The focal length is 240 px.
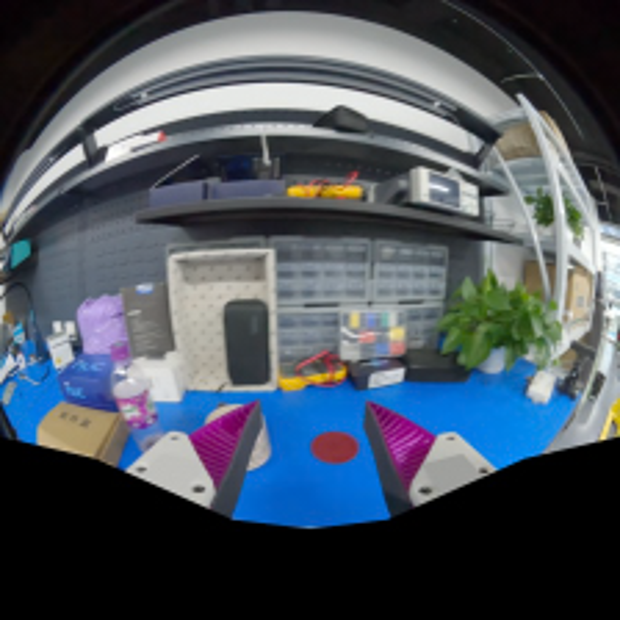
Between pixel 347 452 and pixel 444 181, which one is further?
pixel 444 181

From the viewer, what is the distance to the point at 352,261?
25.42 inches

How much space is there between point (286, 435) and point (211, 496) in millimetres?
414

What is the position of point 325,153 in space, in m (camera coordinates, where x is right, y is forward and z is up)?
(0.043, 0.621, 0.468)

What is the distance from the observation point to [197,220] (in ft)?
2.167

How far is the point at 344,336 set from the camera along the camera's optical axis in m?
0.638

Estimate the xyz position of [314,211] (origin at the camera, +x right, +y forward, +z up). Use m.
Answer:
(0.008, 0.556, 0.236)

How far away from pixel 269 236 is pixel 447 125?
36.02 inches

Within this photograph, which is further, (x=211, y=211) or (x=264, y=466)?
(x=211, y=211)

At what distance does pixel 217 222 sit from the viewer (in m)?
0.709

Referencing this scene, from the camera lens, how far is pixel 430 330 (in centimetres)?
74.3

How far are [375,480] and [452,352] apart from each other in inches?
17.88

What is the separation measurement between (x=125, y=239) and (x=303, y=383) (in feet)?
2.584

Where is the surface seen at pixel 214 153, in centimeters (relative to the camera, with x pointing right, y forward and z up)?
(-28.3, 56.1, 45.7)

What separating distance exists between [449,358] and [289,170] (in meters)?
0.760

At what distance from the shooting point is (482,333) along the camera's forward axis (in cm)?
48.9

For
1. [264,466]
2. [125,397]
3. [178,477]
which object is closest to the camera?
[178,477]

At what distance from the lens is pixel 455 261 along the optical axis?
0.868 meters

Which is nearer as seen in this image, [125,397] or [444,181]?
[125,397]

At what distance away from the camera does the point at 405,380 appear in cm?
61.9

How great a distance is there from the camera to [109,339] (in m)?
0.495

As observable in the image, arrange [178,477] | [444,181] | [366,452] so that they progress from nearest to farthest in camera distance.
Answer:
1. [178,477]
2. [366,452]
3. [444,181]

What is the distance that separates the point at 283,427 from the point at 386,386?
0.982 ft
